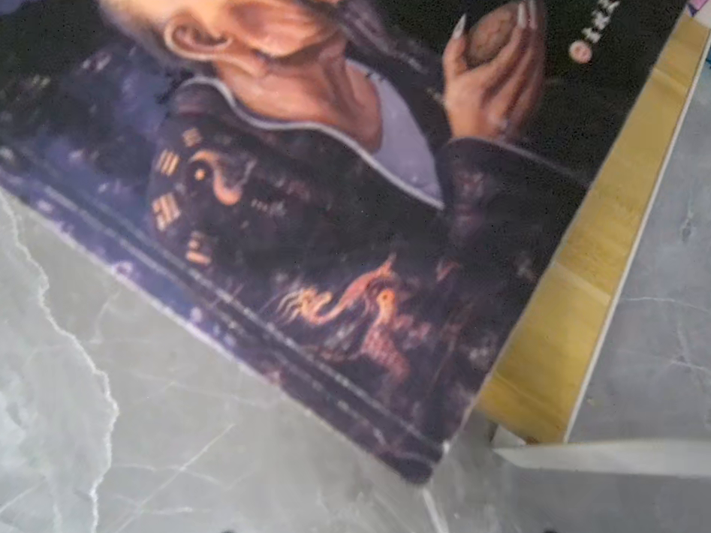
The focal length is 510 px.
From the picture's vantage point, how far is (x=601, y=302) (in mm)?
177

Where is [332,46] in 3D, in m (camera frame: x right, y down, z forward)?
(-0.004, -0.045, 0.112)

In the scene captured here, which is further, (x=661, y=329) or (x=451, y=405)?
(x=661, y=329)

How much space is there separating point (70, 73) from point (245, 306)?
0.058 m

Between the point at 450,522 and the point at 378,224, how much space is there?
130mm

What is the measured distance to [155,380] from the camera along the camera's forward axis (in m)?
0.187

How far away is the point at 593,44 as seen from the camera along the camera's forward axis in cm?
11.6

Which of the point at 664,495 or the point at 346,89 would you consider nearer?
the point at 346,89

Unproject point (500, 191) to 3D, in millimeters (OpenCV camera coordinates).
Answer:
(31, -15, 106)

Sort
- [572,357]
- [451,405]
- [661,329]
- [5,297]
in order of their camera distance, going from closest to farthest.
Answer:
[451,405], [572,357], [5,297], [661,329]

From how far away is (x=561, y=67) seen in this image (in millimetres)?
114

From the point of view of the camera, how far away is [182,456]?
0.181 m

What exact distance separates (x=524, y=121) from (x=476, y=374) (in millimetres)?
53

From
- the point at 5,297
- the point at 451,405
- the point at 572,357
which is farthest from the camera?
the point at 5,297

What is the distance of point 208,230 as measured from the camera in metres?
0.101

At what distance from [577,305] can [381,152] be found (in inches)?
4.14

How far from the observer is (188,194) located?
10.3 centimetres

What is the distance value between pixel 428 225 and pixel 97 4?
0.269ft

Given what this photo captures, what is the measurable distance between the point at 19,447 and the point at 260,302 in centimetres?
13.2

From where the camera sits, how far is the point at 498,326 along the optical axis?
0.098 meters

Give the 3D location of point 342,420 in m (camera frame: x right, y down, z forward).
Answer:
(-0.002, 0.027, 0.094)

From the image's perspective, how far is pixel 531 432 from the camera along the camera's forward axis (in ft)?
0.526

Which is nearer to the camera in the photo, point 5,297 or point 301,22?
point 301,22
